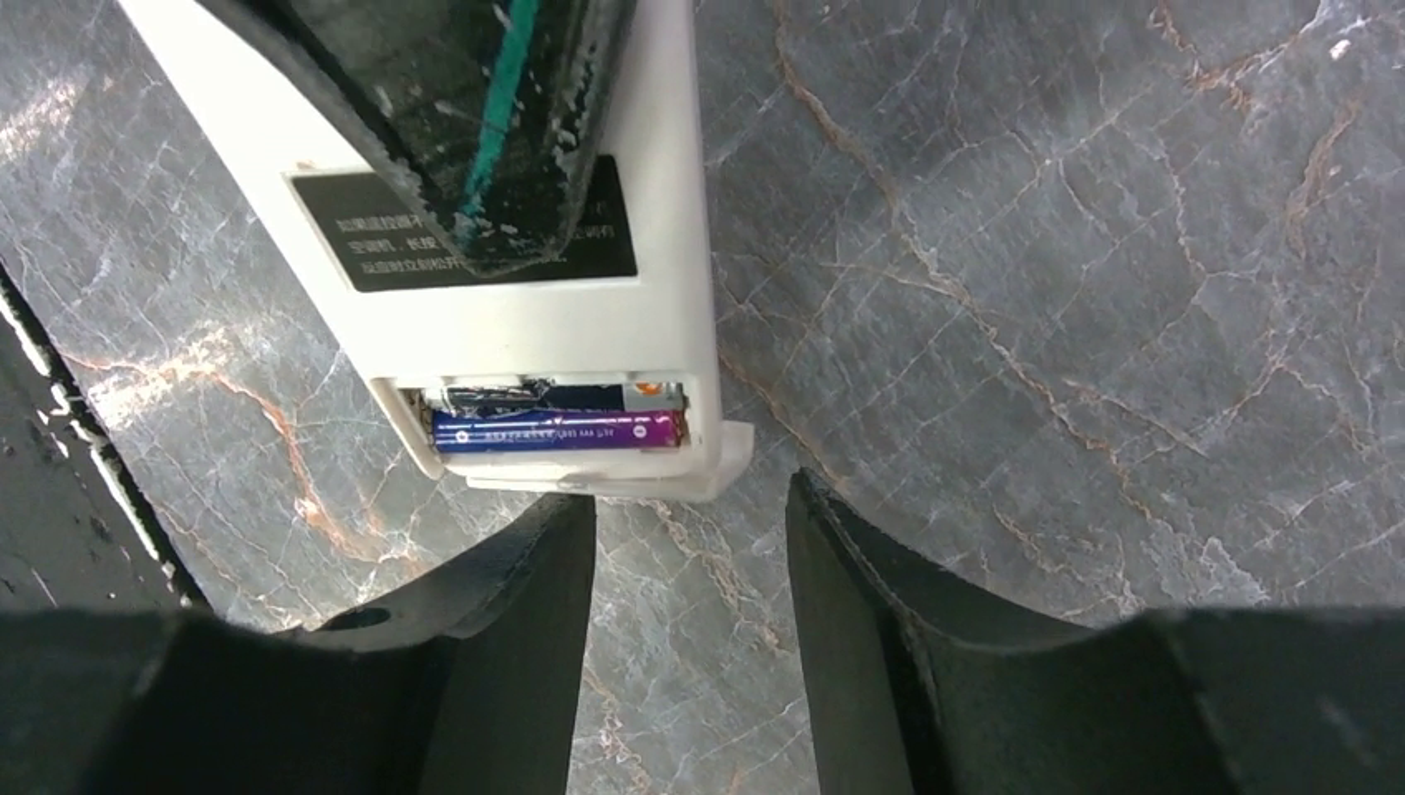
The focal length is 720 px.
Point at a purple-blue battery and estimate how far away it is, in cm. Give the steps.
Location: (529, 431)
Endpoints: (431, 432), (685, 432)
Apparent size = 685 - 431 = 254 px
Actual size ≈ 4.0 cm
Depth = focal length × actual size / apparent size = 720 × 4.0 / 254 = 11.3 cm
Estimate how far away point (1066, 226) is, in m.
0.154
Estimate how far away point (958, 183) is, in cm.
15.5
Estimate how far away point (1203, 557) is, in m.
0.165
